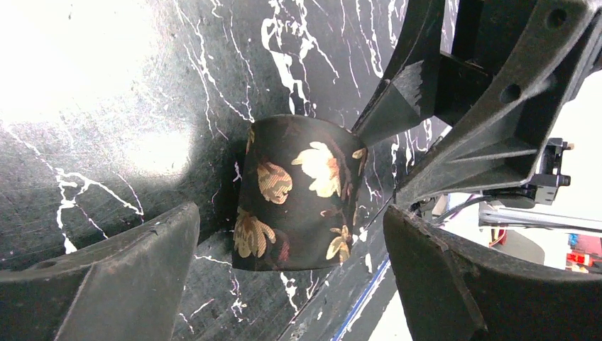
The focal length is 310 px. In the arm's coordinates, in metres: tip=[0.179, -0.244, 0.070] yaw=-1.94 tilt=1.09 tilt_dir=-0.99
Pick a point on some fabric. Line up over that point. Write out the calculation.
Fabric: at (306, 158)
Going straight down, the gripper lands at: (280, 208)
Offset right in the picture ≈ 0.012 m
Offset up in the picture ≈ 0.025 m
Picture right, in the arm's axes = (cos(yaw), sin(yaw)) = (cos(-1.94), sin(-1.94)) = (-0.361, -0.933)
Picture up, in the arm's axes = (-sin(yaw), cos(yaw)) = (0.933, -0.361)
Move = offset right · picture right + offset up · picture up = 0.012 · (-0.361, -0.933) + 0.025 · (0.933, -0.361) = (0.019, -0.020) m
Target = tip + move = (0.179, -0.244) + (0.019, -0.020) = (0.198, -0.264) m
Length of the move = √(0.019² + (-0.020)²) = 0.028 m
Lined up to begin with (within 0.02 m)? 0.028 ≥ 0.02, so no
